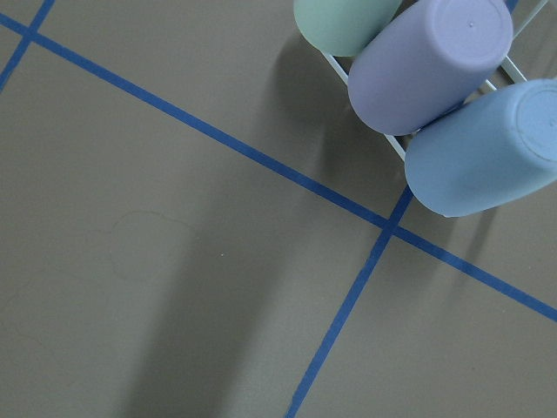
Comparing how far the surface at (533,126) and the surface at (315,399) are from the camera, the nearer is the surface at (533,126).
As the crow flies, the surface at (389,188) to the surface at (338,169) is 0.050 m.
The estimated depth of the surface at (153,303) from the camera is 0.373 m.
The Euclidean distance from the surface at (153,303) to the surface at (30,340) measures 0.122 m.
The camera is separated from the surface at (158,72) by 0.387 m.
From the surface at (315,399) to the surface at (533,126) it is 0.281 m.
